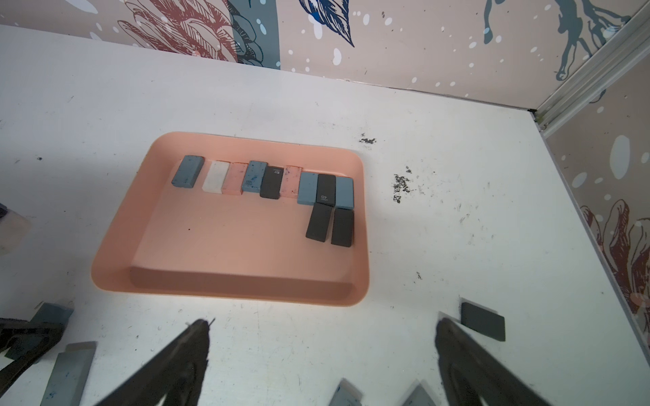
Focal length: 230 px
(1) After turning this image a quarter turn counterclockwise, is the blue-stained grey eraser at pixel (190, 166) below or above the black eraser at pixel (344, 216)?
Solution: below
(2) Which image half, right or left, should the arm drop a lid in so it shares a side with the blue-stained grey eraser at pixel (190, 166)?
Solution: left
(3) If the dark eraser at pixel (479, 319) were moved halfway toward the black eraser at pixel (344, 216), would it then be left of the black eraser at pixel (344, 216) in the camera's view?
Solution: no
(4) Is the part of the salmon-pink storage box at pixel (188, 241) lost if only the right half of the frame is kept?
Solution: yes
